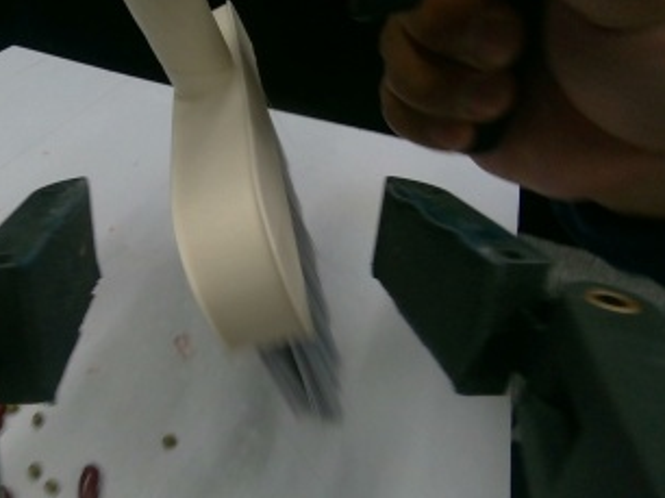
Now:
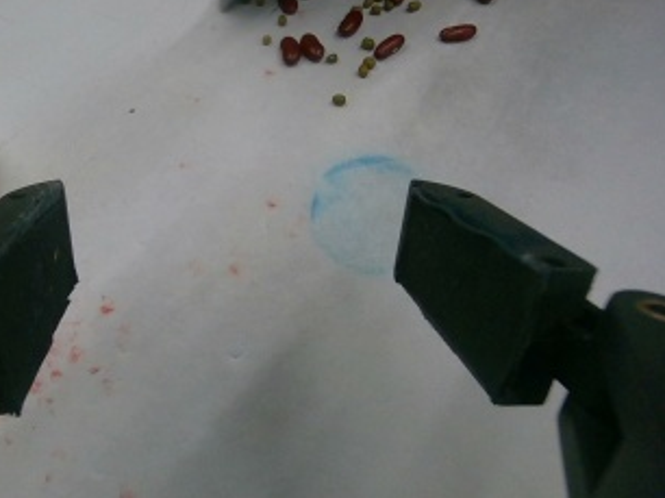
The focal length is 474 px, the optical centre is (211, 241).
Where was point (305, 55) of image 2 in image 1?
out of view
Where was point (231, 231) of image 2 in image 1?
out of view
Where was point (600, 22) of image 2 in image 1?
out of view
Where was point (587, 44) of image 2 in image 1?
out of view
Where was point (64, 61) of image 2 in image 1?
out of view
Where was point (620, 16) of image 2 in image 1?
out of view
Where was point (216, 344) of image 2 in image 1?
out of view
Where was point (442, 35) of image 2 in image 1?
out of view
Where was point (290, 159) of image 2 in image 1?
out of view
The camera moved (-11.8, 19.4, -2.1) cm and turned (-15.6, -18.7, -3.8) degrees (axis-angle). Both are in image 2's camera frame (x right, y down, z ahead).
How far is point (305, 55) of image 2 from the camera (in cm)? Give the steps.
In image 1: out of view, so can't triangulate
Estimated depth: about 20.9 cm
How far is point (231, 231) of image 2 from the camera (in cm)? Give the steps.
In image 1: out of view, so can't triangulate
Estimated depth: about 16.9 cm
